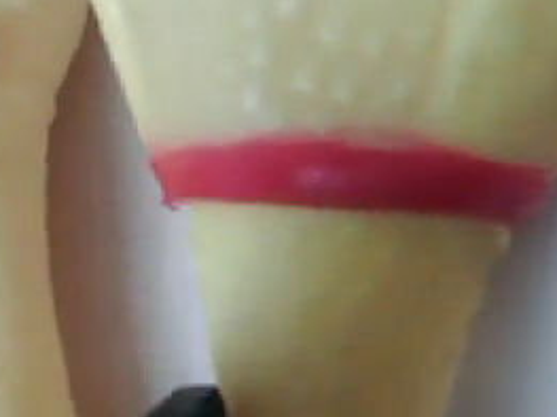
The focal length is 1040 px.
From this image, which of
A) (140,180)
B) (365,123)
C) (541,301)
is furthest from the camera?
(140,180)

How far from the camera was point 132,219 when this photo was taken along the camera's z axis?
19.1cm

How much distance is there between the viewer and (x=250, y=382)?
117 millimetres

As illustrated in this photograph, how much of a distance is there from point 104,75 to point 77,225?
1.09 inches

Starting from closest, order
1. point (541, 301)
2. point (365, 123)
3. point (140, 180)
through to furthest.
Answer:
1. point (365, 123)
2. point (541, 301)
3. point (140, 180)

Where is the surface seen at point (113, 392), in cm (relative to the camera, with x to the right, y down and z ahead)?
(-2.9, 3.3, 19.3)

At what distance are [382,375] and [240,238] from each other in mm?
22

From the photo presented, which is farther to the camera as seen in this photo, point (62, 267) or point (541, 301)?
point (62, 267)

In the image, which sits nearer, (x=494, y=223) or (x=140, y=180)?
(x=494, y=223)

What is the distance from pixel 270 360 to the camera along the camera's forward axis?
0.116 metres

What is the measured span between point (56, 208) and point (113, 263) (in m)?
0.017

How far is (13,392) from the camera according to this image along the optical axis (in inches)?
6.76

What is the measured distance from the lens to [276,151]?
0.112 m

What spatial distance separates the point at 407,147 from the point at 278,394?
0.031 metres

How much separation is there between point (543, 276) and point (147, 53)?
2.72 inches

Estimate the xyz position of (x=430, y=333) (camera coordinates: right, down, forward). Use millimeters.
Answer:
(17, 14, 117)

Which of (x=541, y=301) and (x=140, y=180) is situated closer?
(x=541, y=301)

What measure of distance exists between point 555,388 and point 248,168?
6.6 centimetres

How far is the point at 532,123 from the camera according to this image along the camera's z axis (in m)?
0.113

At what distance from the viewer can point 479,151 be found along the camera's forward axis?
11.2 cm

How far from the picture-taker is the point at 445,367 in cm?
12.1

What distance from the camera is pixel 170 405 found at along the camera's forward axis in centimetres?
11.3

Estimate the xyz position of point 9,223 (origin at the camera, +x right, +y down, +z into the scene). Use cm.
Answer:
(-4.2, 0.2, 17.4)
